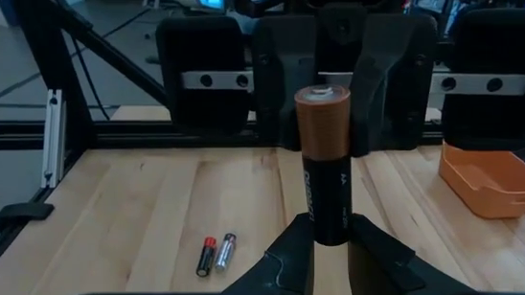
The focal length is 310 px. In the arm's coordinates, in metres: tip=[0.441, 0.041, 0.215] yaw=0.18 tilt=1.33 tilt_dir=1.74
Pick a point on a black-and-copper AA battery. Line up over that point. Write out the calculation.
Black-and-copper AA battery: at (323, 100)
Spot straight below the gripper: (326, 227)
Error right in the picture ≈ -0.005 m
Error up in the picture ≈ 0.001 m
Picture right, in the arm's axes = (cos(yaw), sin(yaw)) = (cos(0.18), sin(0.18)) = (0.984, 0.179)
Picture up, in the arm's axes = (-sin(yaw), cos(yaw)) = (-0.179, 0.984)
Move = error right · picture right + error up · picture up = -0.005 · (0.984, 0.179) + 0.001 · (-0.179, 0.984) = (-0.005, 0.000) m
New position = tip + move = (0.441, 0.041) + (-0.005, 0.000) = (0.436, 0.041) m
Distance to move = √((-0.005)² + 0.000²) = 0.005 m
Lined up before the move (within 0.02 m)? 0.005 < 0.02, so yes
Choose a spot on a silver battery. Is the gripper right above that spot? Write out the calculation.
Silver battery: at (224, 254)
Spot straight below the gripper: (326, 227)
Error right in the picture ≈ -0.084 m
Error up in the picture ≈ 0.165 m, ignoring height (the point only appears below the landing spot because of the viewpoint)
Picture right, in the arm's axes = (cos(yaw), sin(yaw)) = (cos(0.18), sin(0.18)) = (0.984, 0.179)
Picture up, in the arm's axes = (-sin(yaw), cos(yaw)) = (-0.179, 0.984)
Move = error right · picture right + error up · picture up = -0.084 · (0.984, 0.179) + 0.165 · (-0.179, 0.984) = (-0.112, 0.147) m
New position = tip + move = (0.441, 0.041) + (-0.112, 0.147) = (0.329, 0.188) m
Distance to move = √((-0.112)² + 0.147²) = 0.185 m
Lined up (within 0.02 m)? 0.185 ≥ 0.02, so no
